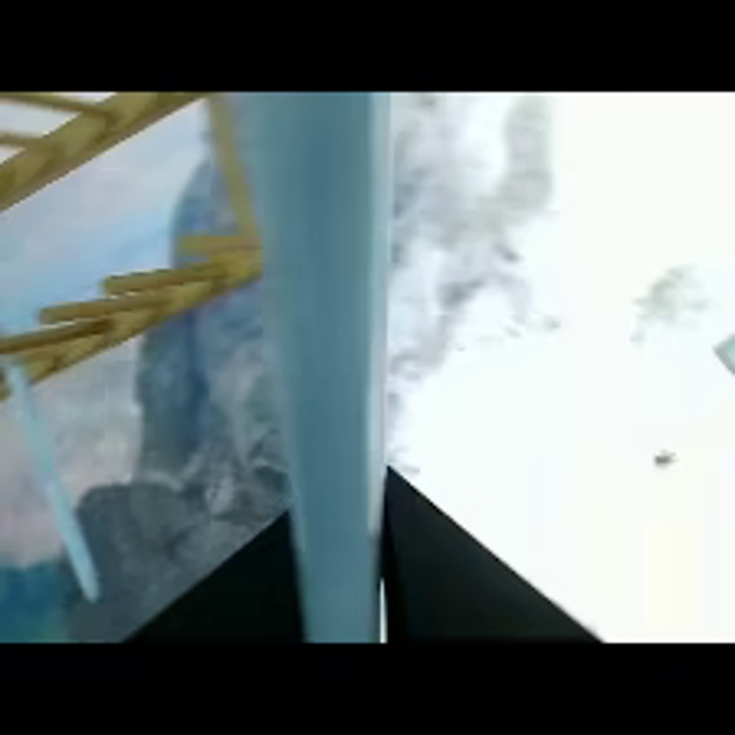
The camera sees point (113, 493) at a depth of 48.2 centimetres.
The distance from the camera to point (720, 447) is 32.7 centimetres.
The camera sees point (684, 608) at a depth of 34.3 centimetres.
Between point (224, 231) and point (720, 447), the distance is 25.9 centimetres.
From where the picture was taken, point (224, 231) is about 41.6 centimetres away.
